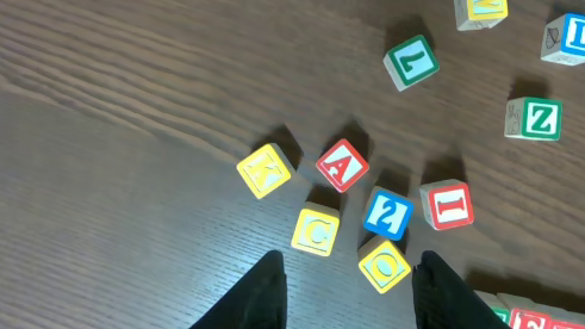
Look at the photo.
(1) Looking at a transparency of this image from its reverse side, is the green cube @ (411,64) to the right or left?
1. left
2. right
Solution: 1
(2) Which half of the photo, right or left, would you crop off to keep the yellow cube @ (385,267)?
1. right
2. left
Solution: 2
